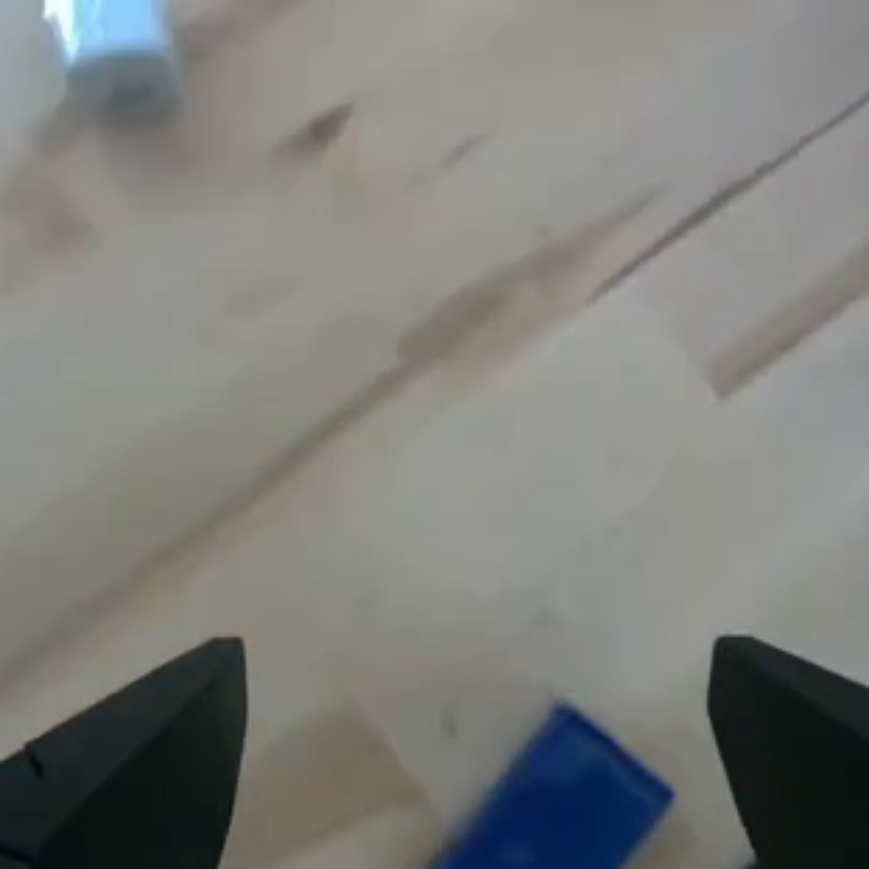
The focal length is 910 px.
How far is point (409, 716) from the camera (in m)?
0.23
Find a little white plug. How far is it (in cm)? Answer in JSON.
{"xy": [121, 57], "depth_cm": 22.1}
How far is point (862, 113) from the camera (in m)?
0.25
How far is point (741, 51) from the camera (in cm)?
25.3
